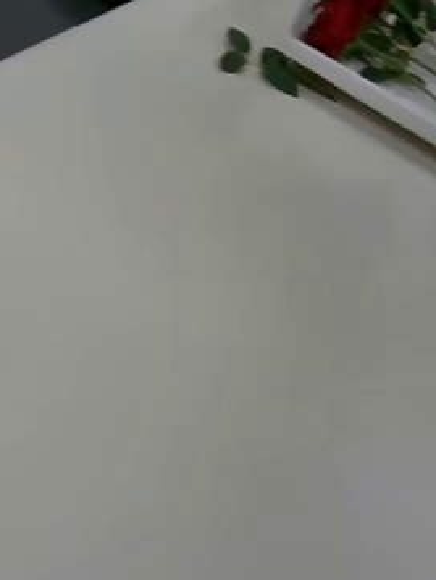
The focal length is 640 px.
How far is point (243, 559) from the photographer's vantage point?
0.386m

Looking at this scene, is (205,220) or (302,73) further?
(302,73)

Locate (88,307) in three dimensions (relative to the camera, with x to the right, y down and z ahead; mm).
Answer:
(-95, 13, 457)

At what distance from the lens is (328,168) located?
0.693 m

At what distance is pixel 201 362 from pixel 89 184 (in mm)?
189

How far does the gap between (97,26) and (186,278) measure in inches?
14.35

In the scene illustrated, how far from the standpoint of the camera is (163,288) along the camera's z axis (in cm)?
49.7

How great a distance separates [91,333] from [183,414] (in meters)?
0.086

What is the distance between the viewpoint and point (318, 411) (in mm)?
479

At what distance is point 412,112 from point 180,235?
1.234ft

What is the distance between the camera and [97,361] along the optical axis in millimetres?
433

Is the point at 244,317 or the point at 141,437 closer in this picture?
the point at 141,437

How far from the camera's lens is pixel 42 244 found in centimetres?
47.8

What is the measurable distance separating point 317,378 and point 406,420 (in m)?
0.076

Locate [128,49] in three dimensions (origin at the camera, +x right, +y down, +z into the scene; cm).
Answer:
(-10.0, -27.0, 69.8)

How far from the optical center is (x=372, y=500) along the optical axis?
0.449 metres

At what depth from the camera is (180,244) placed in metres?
0.534

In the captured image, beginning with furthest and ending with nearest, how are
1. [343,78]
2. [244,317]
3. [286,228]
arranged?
[343,78], [286,228], [244,317]

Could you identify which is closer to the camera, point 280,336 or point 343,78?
point 280,336

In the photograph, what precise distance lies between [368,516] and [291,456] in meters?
0.064

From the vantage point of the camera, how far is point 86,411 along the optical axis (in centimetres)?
40.6

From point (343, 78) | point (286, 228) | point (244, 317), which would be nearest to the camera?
point (244, 317)

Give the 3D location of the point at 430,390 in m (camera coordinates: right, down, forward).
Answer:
(0.172, 0.082, 0.538)
